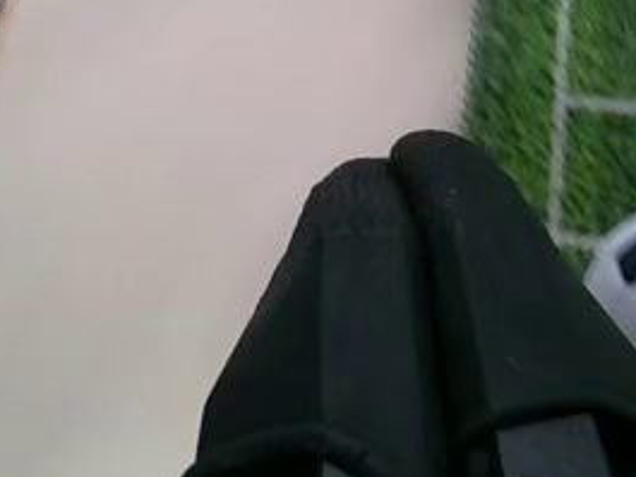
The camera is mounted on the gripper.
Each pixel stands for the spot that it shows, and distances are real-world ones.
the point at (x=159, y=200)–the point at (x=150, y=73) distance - 2 cm
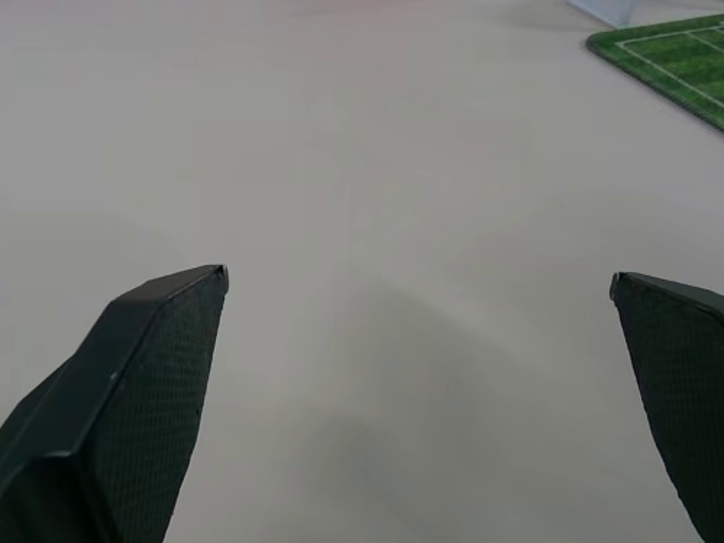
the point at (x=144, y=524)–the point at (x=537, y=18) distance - 34 cm
